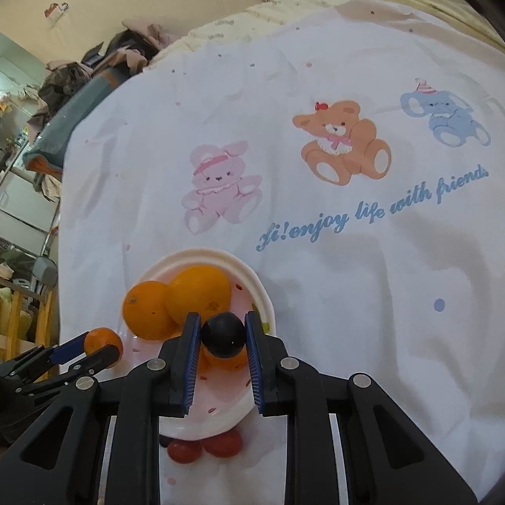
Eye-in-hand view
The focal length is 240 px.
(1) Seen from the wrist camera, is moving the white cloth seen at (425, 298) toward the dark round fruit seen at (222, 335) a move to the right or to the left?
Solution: left
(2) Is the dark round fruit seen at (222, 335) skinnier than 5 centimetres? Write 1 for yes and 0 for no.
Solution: 1
